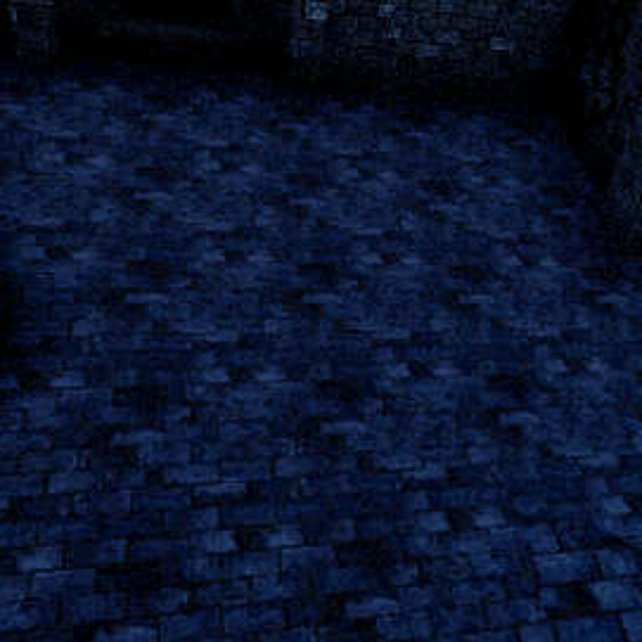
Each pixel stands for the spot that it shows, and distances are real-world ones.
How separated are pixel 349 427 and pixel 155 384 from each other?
1541 millimetres

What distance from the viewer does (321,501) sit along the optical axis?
5528 mm

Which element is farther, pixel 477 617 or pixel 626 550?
pixel 626 550

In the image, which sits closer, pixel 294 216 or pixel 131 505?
pixel 131 505

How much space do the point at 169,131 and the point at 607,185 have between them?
5136 millimetres

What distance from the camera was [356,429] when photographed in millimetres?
6018

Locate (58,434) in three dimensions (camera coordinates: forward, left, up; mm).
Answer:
(5811, 1803, -823)

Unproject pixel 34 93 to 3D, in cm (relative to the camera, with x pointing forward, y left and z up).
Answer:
(910, 302, 248)

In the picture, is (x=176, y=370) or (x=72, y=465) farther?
(x=176, y=370)

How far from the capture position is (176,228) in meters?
7.63

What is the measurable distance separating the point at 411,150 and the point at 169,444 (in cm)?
497

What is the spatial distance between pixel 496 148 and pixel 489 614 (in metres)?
6.21

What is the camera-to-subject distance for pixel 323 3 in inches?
361

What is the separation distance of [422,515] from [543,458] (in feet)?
3.91

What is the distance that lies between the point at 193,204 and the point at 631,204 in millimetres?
4589

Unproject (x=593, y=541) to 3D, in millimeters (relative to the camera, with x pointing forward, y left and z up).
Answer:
(5433, -2082, -1676)

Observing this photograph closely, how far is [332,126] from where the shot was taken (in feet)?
30.6

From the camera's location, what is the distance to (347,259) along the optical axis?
7537 mm

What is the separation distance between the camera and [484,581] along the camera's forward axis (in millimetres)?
5127

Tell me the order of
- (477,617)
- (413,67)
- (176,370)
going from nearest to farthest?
1. (477,617)
2. (176,370)
3. (413,67)

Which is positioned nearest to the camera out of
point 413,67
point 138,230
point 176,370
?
point 176,370

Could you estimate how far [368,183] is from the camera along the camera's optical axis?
8529 mm

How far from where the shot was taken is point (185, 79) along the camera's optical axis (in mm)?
9725
